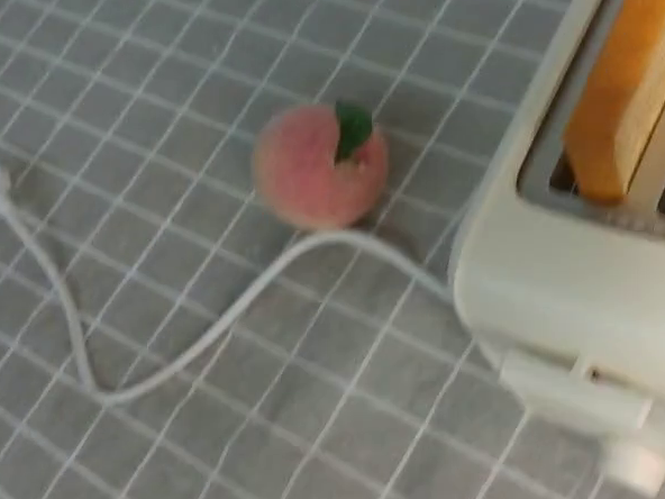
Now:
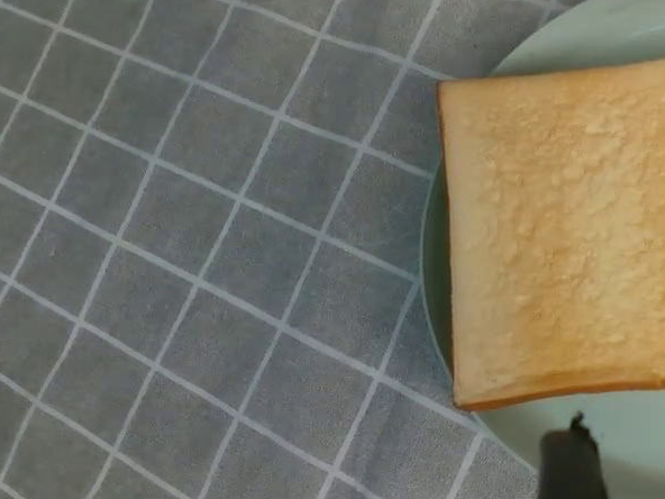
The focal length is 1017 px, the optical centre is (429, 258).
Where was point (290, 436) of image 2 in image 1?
out of view
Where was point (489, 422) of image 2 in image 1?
out of view
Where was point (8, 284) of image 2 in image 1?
out of view
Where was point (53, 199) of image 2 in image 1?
out of view
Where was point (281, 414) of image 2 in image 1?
out of view
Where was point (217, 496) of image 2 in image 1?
out of view
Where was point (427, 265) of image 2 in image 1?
out of view
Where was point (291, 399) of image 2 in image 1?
out of view
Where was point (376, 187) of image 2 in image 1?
out of view
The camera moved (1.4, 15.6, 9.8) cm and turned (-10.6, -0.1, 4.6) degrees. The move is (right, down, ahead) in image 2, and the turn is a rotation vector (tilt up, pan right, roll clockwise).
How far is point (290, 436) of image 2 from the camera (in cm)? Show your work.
Match in image 1: out of view, so can't triangulate
Depth ≈ 39.3 cm
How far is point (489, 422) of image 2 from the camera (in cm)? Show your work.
Match in image 1: out of view, so can't triangulate
Depth ≈ 34.4 cm
